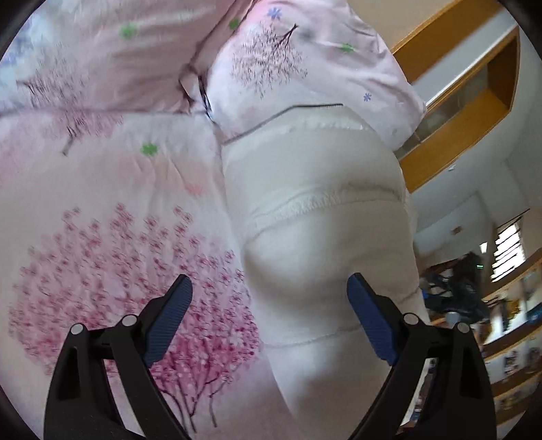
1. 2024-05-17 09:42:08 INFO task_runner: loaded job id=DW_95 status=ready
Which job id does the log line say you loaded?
The log line says you loaded job id DW_95.
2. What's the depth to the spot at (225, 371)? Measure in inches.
6 in
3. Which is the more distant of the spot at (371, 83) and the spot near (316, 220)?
the spot at (371, 83)
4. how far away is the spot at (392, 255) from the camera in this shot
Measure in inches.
5 in
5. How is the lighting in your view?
Fairly soft, with a bright window
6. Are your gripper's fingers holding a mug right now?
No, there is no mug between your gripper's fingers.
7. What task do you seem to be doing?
Handling or folding fabric on a bed
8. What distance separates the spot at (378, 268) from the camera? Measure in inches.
5 in
